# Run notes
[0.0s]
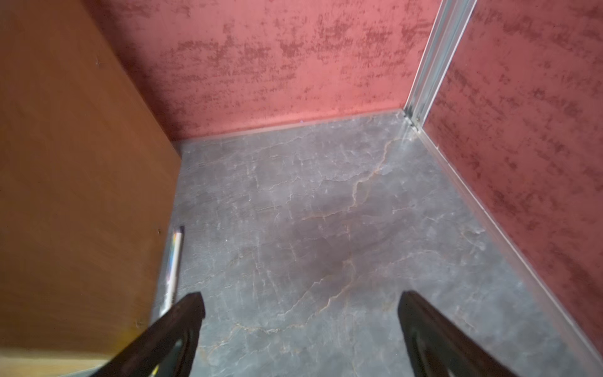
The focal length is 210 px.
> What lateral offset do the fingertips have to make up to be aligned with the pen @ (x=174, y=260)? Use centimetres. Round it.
15 left
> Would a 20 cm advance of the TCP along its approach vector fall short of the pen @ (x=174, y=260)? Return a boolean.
false
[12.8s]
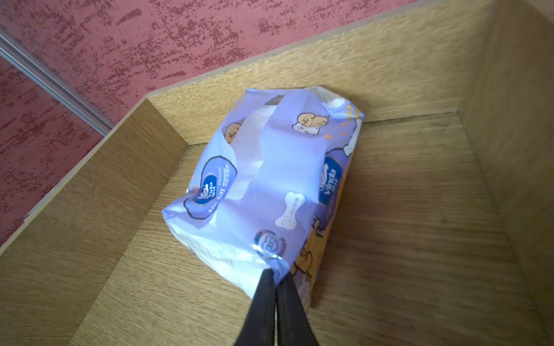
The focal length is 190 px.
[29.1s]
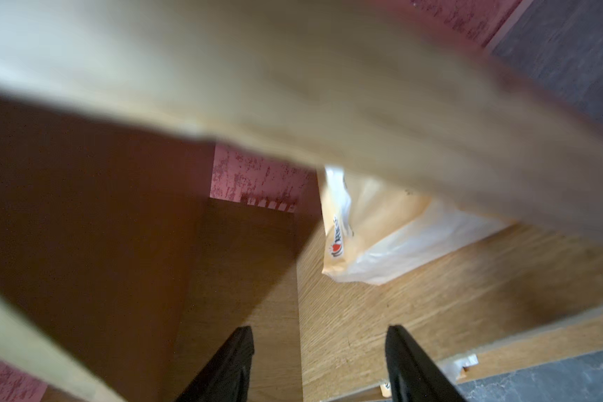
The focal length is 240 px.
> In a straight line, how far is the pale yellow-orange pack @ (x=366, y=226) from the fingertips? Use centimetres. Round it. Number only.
5
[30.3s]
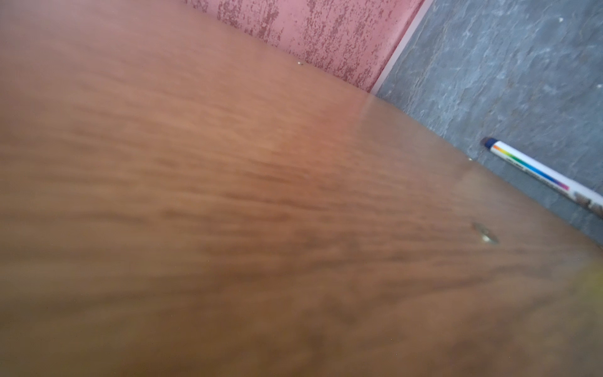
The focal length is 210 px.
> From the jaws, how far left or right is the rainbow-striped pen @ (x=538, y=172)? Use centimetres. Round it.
19 right
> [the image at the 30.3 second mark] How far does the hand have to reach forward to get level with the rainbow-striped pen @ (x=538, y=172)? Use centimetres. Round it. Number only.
9
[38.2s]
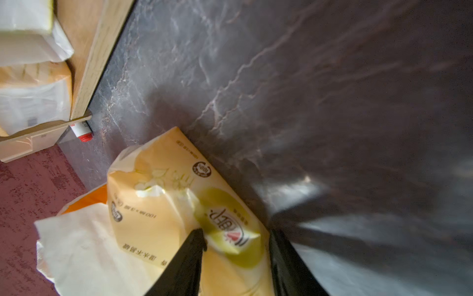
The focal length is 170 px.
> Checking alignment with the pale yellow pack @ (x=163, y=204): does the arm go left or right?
left
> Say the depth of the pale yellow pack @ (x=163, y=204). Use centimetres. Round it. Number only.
8
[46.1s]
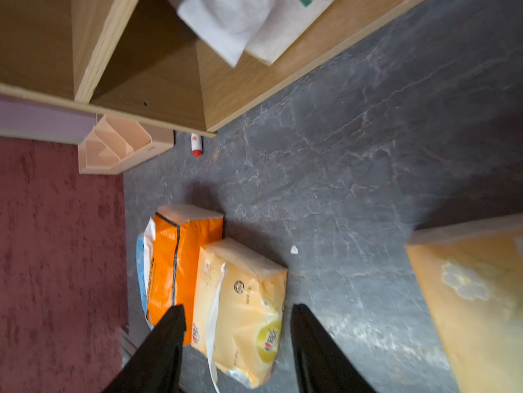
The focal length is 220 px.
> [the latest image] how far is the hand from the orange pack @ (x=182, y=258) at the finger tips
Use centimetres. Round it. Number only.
18
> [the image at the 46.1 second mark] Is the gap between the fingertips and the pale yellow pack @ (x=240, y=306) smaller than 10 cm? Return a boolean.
false
